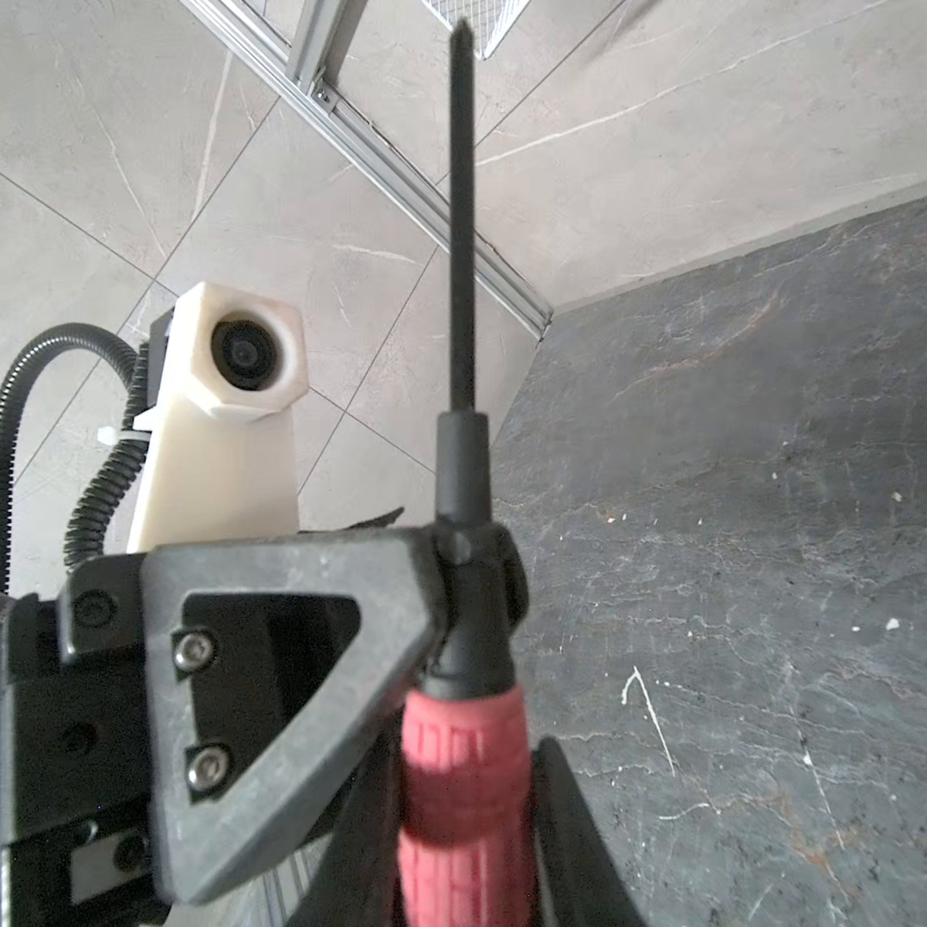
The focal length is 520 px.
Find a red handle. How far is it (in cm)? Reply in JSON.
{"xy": [466, 851], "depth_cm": 7.1}
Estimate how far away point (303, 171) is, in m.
0.665
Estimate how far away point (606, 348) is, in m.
0.594
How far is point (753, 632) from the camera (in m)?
0.316
